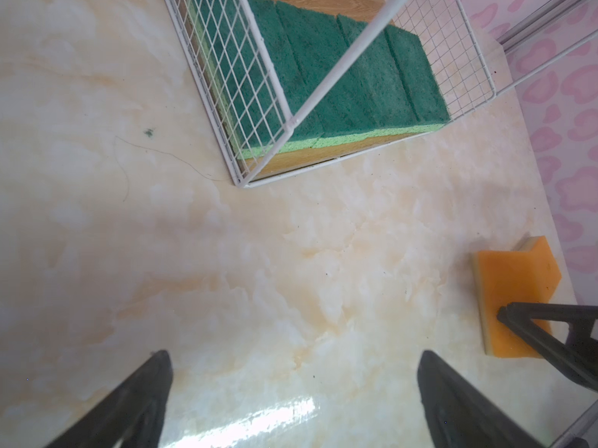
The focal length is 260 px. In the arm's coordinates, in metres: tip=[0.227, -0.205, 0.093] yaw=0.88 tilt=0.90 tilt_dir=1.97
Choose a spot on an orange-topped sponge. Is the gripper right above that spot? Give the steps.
Orange-topped sponge: pixel (519, 275)
Where the gripper would land: (221, 340)
Offset right in the image ≈ 0.386 m
Offset up in the image ≈ 0.054 m
Image right, in the arm's axes = (cos(yaw), sin(yaw)) = (cos(0.88), sin(0.88)) = (0.637, 0.771)
Image up, in the arm's axes = (-sin(yaw), cos(yaw)) = (-0.771, 0.637)
Move = offset right · image right + offset up · image up = 0.386 · (0.637, 0.771) + 0.054 · (-0.771, 0.637) = (0.204, 0.332) m
Goal = tip + move = (0.227, -0.205) + (0.204, 0.332) = (0.431, 0.127) m
Distance to move = √(0.204² + 0.332²) = 0.390 m
Lined up (within 0.02 m)? 0.390 ≥ 0.02, so no
